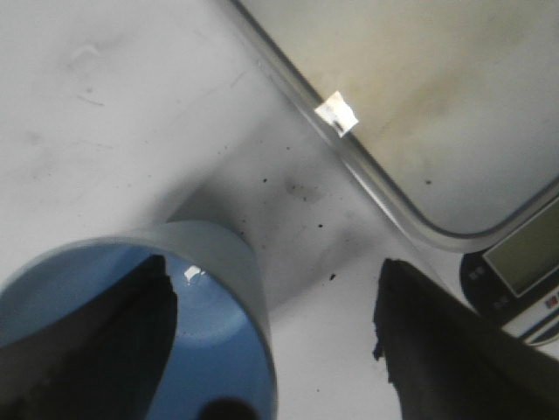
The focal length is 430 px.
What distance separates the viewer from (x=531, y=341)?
158 millimetres

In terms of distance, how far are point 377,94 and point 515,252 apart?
0.077 m

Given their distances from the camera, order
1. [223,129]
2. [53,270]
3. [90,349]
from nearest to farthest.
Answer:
[90,349], [53,270], [223,129]

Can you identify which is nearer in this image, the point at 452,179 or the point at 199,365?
the point at 452,179

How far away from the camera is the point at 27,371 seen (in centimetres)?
6.4

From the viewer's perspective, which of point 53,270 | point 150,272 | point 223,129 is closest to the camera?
point 150,272

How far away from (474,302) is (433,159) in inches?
2.29

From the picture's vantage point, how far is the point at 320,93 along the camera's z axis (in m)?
0.140

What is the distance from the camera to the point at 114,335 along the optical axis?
8.4 centimetres

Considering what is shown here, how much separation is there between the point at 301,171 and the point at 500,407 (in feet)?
0.395

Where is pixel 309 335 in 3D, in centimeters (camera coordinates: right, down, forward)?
(1.3, 6.2, 18.3)

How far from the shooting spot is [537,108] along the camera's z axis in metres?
0.137

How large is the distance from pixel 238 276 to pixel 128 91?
92 millimetres

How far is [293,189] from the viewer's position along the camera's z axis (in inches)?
7.02

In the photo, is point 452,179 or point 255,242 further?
point 255,242

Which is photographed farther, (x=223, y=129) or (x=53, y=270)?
(x=223, y=129)

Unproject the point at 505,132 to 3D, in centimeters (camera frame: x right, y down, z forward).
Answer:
(7.2, -1.8, 13.7)

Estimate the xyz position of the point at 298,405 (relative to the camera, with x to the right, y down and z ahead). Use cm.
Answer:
(0.8, 9.3, 18.6)

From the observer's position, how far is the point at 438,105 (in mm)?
138

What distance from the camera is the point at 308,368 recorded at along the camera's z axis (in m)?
0.184

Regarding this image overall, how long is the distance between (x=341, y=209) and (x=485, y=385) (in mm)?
110

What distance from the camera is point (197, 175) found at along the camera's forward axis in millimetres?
179

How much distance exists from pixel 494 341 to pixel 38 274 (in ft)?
0.399
